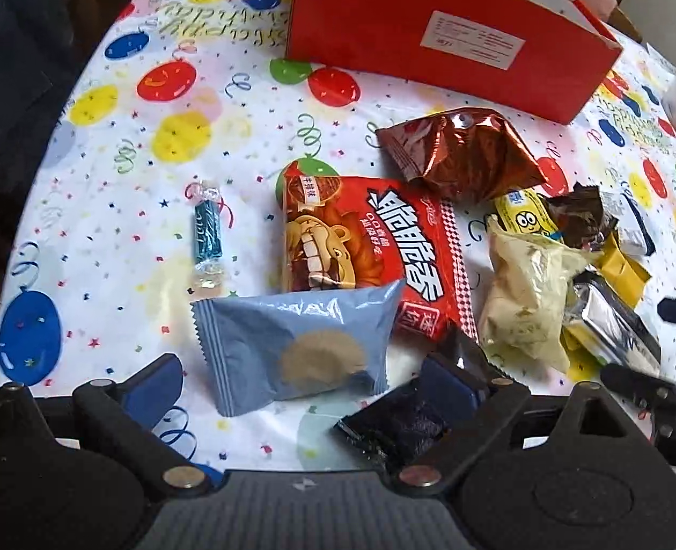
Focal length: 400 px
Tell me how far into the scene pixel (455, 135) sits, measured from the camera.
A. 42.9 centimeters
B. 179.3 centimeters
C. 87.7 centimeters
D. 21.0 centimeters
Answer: D
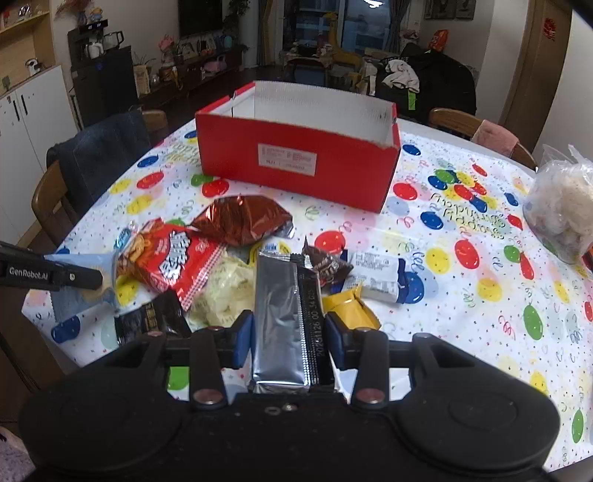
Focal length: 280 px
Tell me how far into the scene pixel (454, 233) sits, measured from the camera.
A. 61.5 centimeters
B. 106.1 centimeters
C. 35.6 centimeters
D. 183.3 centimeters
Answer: C
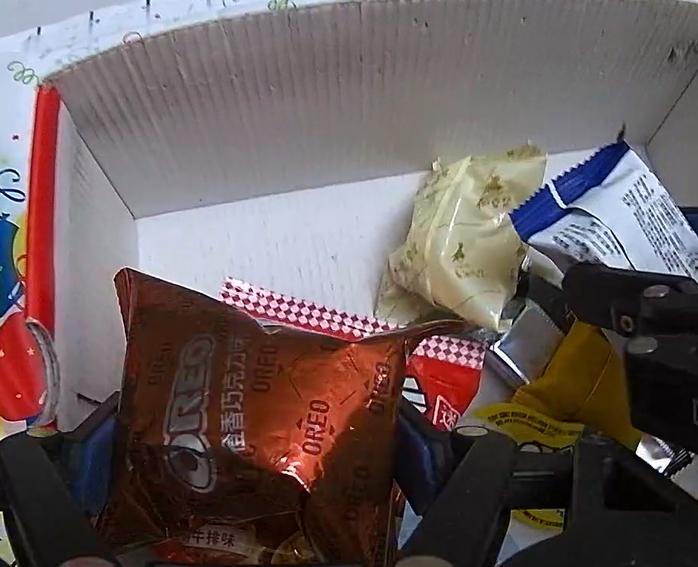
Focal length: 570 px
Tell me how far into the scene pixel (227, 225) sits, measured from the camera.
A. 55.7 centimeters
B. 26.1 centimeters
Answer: B
